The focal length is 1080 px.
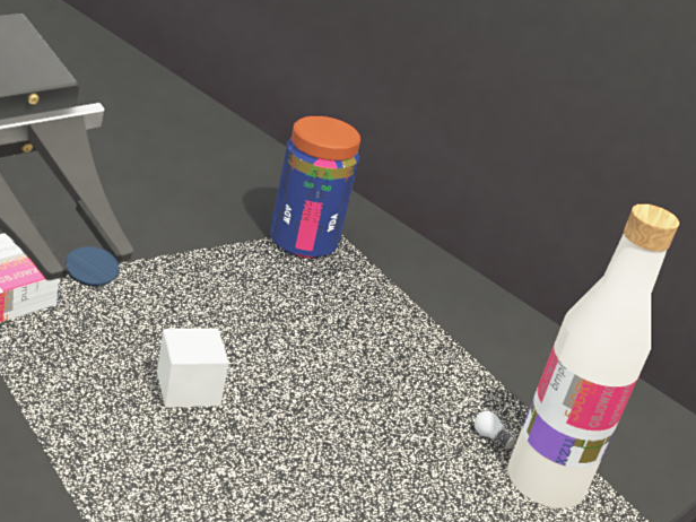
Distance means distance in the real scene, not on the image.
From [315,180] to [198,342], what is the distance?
22.6cm

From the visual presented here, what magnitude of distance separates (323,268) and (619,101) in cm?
37.9

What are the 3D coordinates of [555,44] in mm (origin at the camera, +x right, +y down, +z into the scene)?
(224, -234, 1173)

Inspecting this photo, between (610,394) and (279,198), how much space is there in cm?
38.1

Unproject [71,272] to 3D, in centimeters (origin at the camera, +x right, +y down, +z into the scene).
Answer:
(-11.7, 0.5, 45.1)

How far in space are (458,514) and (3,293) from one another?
0.380 metres

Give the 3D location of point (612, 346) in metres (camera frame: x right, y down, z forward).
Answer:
(0.174, 0.056, 0.717)

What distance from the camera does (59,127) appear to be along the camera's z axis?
20.21 inches

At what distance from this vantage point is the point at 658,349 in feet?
3.883

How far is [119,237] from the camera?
0.472 metres

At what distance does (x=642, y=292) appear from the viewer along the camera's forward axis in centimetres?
70.8

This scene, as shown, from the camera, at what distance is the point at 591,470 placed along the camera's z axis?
0.779m

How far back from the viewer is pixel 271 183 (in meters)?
1.117

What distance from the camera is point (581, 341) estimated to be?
0.725 metres

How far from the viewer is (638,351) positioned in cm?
72.3

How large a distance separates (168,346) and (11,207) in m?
0.330

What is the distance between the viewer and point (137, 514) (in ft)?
2.291

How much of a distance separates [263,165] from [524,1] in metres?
0.339
